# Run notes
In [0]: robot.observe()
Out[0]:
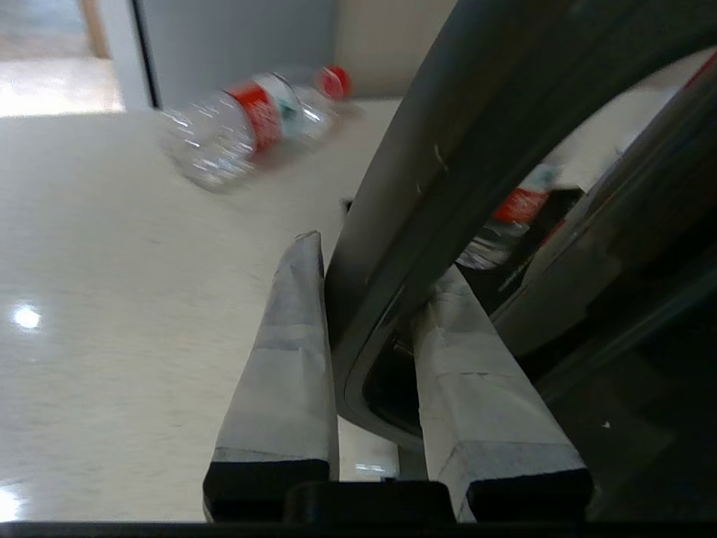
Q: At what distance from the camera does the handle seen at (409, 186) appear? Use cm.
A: 9.0
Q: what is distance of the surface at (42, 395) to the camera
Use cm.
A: 31.9
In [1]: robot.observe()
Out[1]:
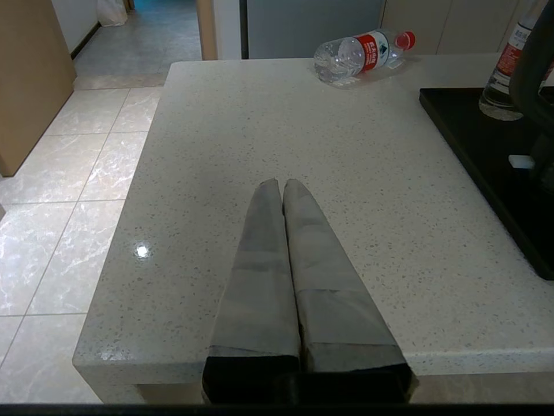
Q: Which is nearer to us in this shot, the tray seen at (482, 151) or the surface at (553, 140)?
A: surface at (553, 140)
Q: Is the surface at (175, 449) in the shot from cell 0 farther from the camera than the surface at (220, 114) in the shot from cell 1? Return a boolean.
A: false
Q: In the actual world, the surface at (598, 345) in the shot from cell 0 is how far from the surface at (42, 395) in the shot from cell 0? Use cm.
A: 34.2
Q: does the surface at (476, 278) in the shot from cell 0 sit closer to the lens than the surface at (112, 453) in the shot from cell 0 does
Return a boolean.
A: false
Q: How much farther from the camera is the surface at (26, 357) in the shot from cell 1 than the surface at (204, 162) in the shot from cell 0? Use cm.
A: 69.6
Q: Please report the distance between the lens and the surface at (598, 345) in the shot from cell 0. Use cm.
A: 13.6
